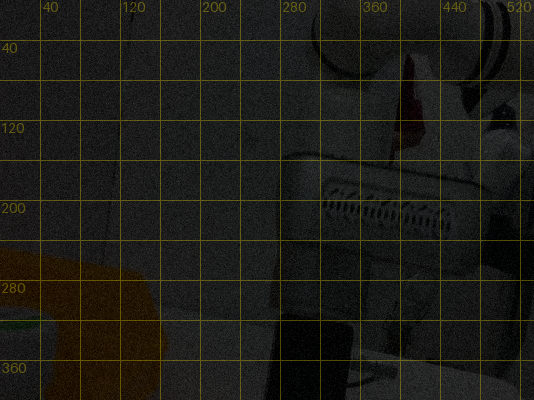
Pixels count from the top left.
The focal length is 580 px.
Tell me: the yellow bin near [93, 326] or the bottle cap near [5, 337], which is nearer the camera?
The bottle cap
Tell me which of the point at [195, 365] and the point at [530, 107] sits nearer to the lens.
The point at [195, 365]
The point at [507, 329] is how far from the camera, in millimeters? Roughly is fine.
1927mm
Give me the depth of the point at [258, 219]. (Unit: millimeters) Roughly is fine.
847mm
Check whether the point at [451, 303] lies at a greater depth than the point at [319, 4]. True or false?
True
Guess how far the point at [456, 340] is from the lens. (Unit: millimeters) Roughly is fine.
2279mm
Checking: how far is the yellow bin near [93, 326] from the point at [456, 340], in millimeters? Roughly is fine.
2014mm
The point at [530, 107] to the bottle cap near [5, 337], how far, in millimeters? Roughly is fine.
2420mm
